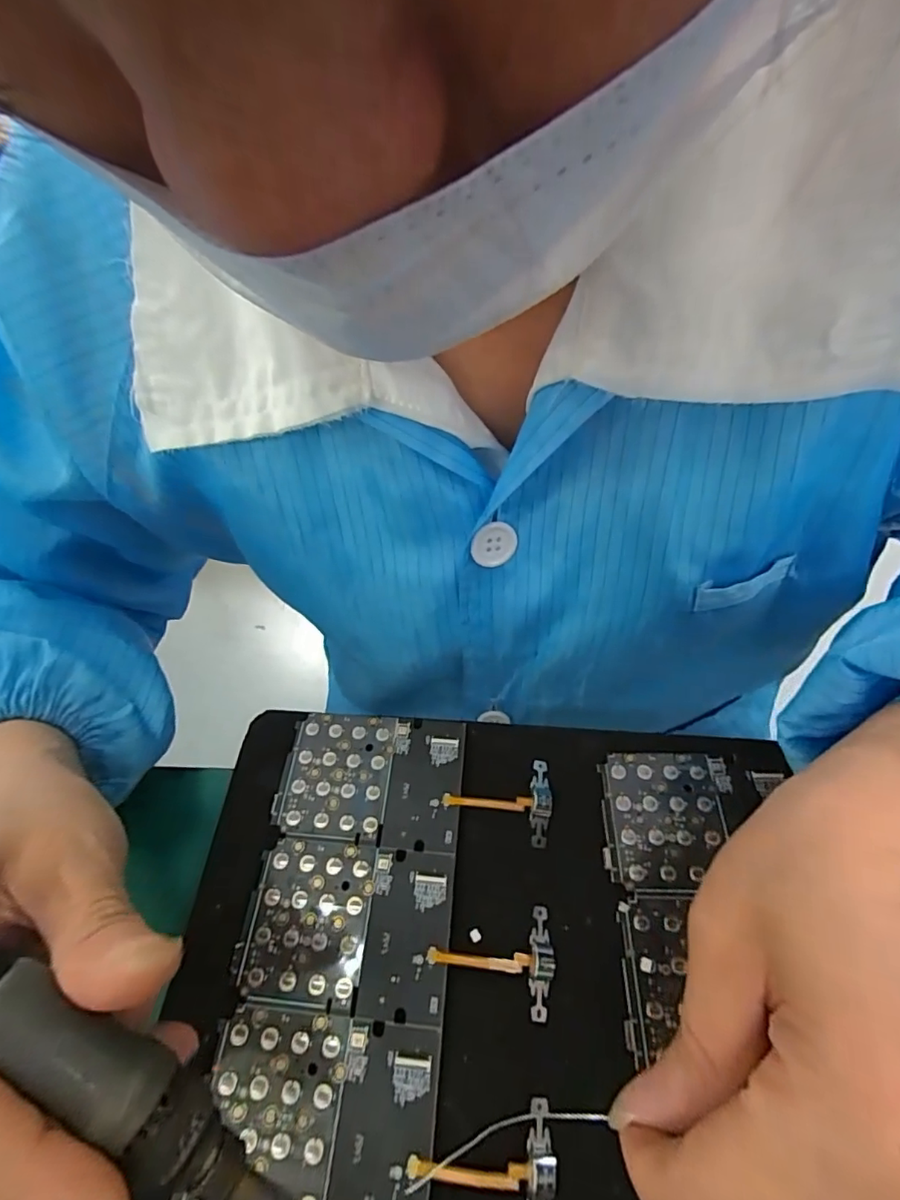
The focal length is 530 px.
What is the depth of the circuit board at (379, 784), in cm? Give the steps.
Edges: (279, 785), (460, 785)
Actual size: about 8.0 cm
Size in pixels = 460 - 279 = 181 px
Depth = focal length * actual size / size in pixels = 530 * 8.0 / 181 = 23.4 cm
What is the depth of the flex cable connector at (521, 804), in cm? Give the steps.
Edges: (440, 803), (553, 803)
Actual size: about 4.9 cm
Size in pixels = 553 - 440 = 113 px
Depth = focal length * actual size / size in pixels = 530 * 4.9 / 113 = 23.0 cm
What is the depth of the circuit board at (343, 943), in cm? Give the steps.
Edges: (250, 917), (448, 943)
Actual size: about 7.8 cm
Size in pixels = sqrt((448 - 250)^2 + (943 - 917)^2) = 200 px
Depth = focal length * actual size / size in pixels = 530 * 7.8 / 200 = 20.7 cm
